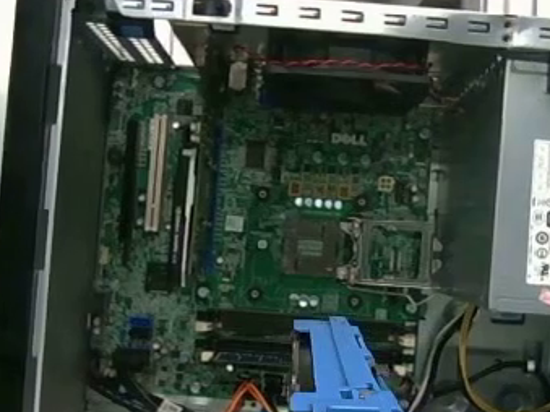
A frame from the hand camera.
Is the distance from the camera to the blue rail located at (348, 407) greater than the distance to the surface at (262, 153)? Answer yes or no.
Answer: No.
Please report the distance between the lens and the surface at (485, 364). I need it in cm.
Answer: 48 cm.
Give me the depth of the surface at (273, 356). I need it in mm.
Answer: 467 mm.
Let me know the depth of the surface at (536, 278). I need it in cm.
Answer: 34 cm.
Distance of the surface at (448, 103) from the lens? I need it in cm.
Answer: 45 cm.
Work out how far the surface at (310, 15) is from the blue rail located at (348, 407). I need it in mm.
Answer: 240 mm.
